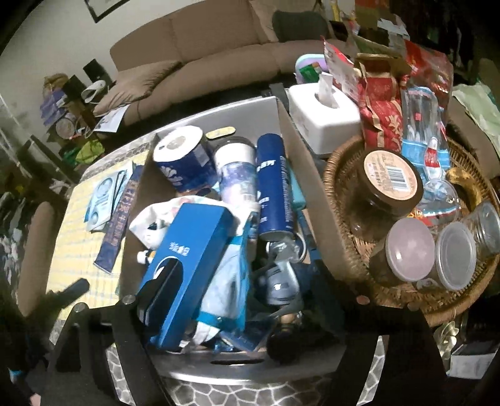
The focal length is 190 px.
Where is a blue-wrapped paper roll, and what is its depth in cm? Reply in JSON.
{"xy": [184, 159], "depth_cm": 29.3}
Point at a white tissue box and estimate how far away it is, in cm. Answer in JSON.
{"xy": [325, 116], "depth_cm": 28.7}
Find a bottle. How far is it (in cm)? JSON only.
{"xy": [237, 175], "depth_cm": 28.9}
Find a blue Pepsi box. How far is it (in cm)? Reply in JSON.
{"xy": [187, 259], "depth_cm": 18.3}
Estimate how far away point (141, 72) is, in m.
0.946
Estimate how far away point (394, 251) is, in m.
0.164
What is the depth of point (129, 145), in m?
0.595
